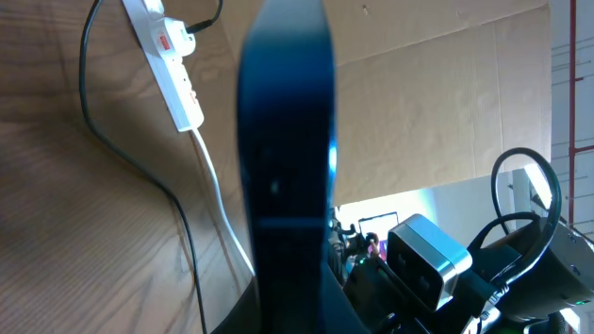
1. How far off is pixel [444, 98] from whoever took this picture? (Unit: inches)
32.5 inches
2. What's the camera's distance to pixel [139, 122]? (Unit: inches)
14.8 inches
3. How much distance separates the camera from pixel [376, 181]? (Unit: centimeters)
93.8 centimeters
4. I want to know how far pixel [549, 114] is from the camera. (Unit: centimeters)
80.5 centimeters
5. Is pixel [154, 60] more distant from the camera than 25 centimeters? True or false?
True
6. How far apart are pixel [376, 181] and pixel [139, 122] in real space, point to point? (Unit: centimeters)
72.0 centimeters
